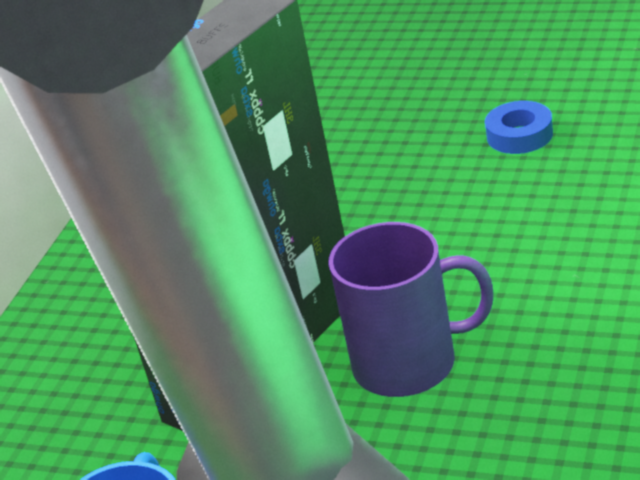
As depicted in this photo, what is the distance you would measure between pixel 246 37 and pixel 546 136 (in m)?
0.425

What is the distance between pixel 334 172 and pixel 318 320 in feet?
0.783

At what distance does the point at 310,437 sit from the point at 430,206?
58.5cm

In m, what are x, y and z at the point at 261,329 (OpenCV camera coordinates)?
(-0.028, 0.042, 0.672)

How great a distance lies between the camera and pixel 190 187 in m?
0.613

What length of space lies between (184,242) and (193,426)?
0.412ft

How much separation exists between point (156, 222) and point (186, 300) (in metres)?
0.047

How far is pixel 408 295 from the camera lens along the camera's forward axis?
1.033m

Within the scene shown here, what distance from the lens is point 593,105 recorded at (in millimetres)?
1370

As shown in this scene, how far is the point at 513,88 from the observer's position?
4.659 ft

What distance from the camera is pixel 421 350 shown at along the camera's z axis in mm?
1066

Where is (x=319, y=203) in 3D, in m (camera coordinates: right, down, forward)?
(0.000, -0.029, 1.115)

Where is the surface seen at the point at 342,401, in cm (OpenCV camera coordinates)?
(1.7, 12.4, 109.6)

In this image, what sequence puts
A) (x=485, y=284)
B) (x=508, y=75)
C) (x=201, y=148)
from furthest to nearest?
1. (x=508, y=75)
2. (x=485, y=284)
3. (x=201, y=148)

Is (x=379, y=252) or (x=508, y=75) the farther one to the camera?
(x=508, y=75)

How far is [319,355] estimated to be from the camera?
114.4cm

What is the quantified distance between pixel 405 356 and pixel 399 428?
54 mm

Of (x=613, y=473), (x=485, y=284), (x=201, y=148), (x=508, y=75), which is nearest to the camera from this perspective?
(x=201, y=148)

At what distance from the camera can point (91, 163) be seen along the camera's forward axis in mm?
593

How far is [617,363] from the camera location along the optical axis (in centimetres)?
107.7

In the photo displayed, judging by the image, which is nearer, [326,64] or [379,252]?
[379,252]

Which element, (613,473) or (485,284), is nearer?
(613,473)

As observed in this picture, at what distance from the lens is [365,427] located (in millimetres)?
1068
